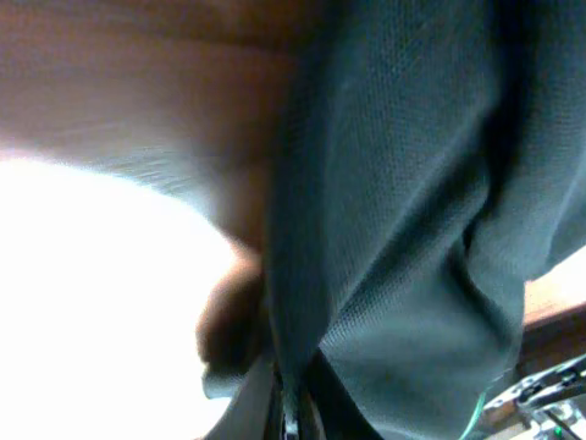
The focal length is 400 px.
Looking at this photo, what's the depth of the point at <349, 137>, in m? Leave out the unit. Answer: 0.083
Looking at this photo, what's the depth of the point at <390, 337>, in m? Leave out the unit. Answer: 0.137
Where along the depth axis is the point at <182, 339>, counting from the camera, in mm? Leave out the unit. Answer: 121
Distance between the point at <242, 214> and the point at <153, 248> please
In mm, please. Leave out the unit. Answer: 21
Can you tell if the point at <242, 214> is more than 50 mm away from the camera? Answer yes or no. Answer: Yes
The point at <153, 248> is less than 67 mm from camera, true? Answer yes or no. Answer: No
